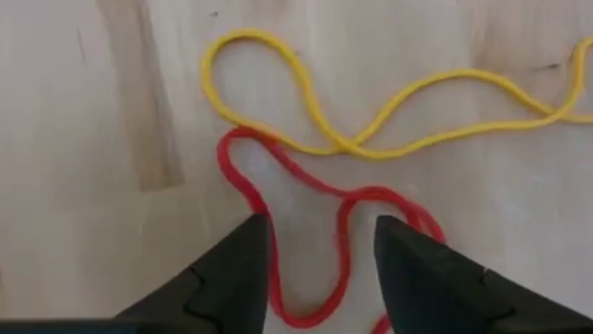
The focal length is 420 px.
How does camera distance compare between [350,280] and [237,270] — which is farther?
[350,280]

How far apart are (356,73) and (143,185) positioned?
7.0 centimetres

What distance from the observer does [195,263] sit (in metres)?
0.077

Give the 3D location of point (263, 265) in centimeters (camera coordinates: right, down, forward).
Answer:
(-0.7, 2.1, 9.0)

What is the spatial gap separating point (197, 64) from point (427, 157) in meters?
0.071

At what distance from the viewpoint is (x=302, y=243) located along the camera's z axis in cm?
11.9

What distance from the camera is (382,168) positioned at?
0.397 feet

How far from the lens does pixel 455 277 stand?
0.072 meters

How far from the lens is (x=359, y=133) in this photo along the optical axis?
121 millimetres

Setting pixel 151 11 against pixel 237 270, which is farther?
pixel 151 11

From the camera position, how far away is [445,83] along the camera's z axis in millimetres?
125

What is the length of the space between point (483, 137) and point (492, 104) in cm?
1.0

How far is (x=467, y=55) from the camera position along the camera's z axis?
4.98 inches

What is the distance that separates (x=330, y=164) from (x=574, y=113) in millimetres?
79

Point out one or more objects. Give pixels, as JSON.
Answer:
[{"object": "red band", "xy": [315, 300]}, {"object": "yellow band", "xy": [412, 105]}]

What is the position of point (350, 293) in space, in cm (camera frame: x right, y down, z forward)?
(1.5, 3.6, 12.0)

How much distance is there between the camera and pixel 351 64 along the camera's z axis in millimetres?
123

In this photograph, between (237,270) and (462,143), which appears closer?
(237,270)
